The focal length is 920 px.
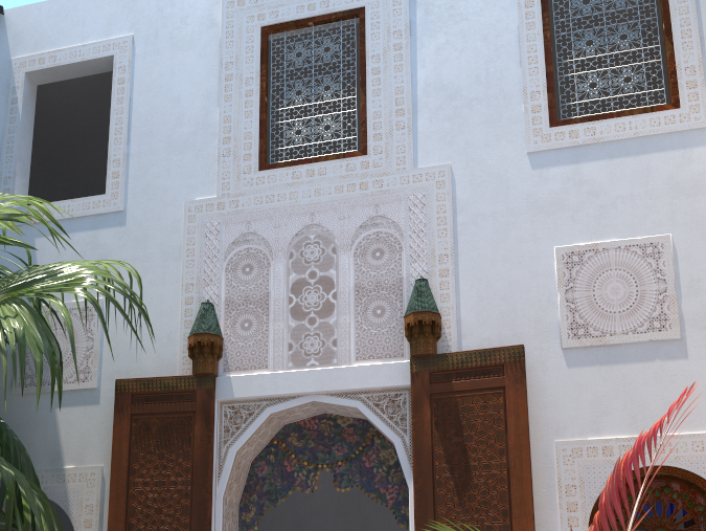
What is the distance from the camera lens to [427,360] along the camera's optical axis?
4.71 m

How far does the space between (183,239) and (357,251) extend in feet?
3.47

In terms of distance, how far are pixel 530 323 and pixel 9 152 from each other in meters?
3.50

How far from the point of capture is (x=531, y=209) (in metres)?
5.00

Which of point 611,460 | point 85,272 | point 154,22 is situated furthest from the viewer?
point 154,22

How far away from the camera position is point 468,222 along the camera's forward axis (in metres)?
5.06

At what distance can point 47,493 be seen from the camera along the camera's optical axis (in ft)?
16.3

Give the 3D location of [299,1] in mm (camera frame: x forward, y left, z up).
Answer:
(5880, 333, 1564)

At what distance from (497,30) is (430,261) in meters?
1.40

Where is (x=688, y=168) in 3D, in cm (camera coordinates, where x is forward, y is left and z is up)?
(490, -168, 47)

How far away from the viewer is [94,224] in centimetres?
562

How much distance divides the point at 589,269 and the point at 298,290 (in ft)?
5.02

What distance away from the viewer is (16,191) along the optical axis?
19.3 ft

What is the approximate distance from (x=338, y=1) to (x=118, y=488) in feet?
10.3

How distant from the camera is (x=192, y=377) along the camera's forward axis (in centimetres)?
496

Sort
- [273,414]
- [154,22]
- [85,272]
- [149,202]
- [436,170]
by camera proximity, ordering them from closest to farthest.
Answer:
[85,272], [273,414], [436,170], [149,202], [154,22]

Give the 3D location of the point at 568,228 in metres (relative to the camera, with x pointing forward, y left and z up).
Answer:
(4.91, -1.10, 0.17)

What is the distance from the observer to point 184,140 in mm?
5697

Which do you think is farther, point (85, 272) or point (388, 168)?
point (388, 168)

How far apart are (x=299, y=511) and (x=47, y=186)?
3.88 metres

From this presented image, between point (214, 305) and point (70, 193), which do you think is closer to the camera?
point (214, 305)

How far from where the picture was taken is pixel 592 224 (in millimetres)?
4894

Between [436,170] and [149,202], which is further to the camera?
[149,202]
